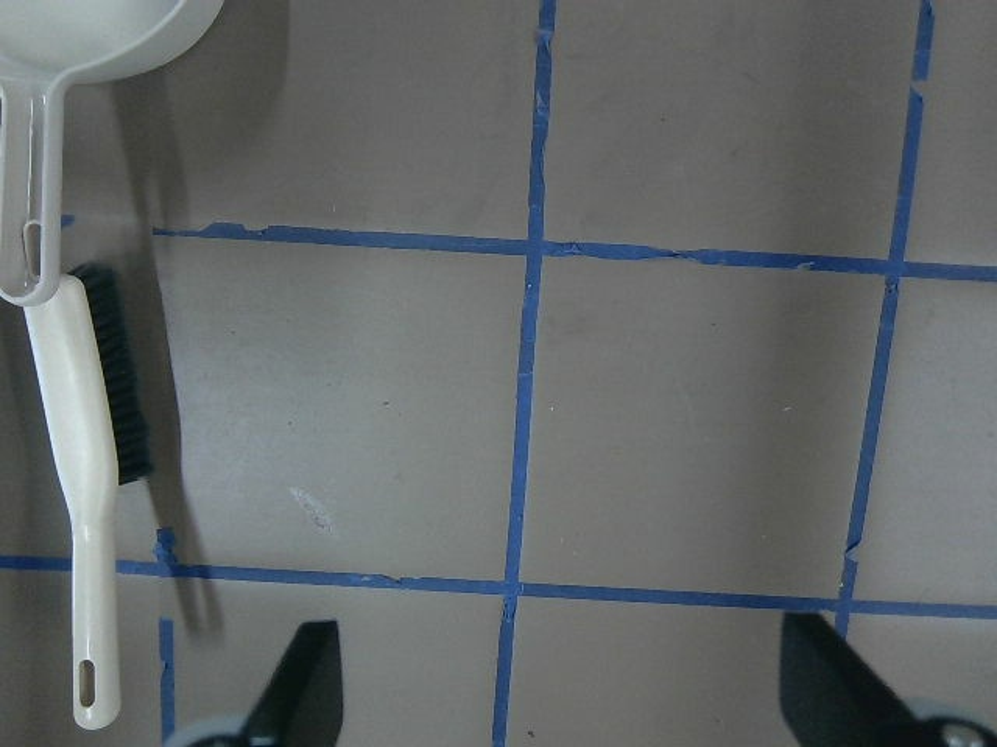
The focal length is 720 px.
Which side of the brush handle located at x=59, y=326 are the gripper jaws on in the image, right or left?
Right
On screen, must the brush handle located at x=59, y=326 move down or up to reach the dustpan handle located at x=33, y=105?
Up
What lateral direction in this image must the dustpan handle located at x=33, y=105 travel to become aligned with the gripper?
Right
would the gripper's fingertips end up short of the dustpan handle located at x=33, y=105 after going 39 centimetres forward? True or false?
False
